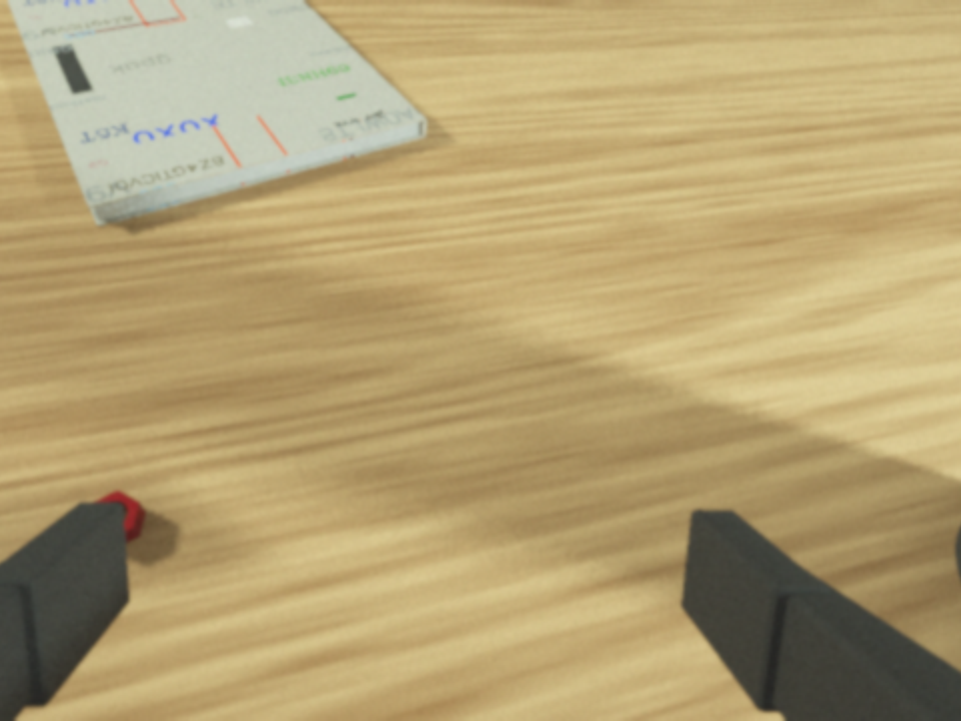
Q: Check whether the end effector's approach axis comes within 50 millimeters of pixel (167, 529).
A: no
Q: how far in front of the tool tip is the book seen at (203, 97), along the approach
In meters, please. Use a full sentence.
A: The book seen at (203, 97) lies ahead of the gripper tips, along the gripper axis, by 0.202 meters.
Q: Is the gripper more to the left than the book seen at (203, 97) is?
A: no
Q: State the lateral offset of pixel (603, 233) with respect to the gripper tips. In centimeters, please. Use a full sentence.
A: The horizontal offset in the image from the tool tip to pixel (603, 233) is 8.2 centimeters right.
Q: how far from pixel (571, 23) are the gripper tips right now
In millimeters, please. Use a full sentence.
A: Pixel (571, 23) lies roughly 385 millimeters from the fingertips.
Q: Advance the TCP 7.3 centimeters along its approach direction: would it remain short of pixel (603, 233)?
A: yes
